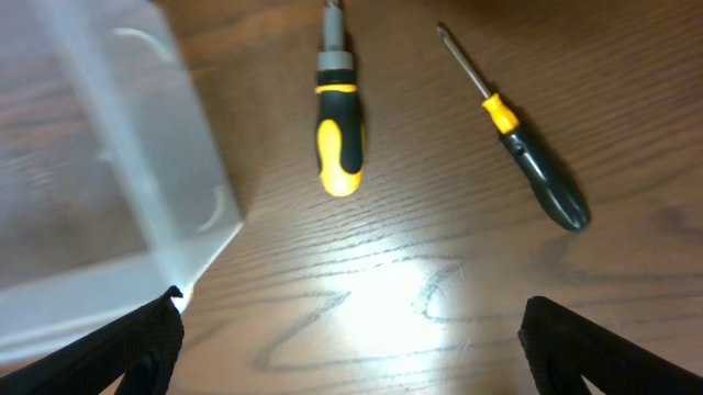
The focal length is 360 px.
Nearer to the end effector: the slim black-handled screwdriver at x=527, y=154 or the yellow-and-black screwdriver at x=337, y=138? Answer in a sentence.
Between the yellow-and-black screwdriver at x=337, y=138 and the slim black-handled screwdriver at x=527, y=154, the closer to the fingers is the yellow-and-black screwdriver.
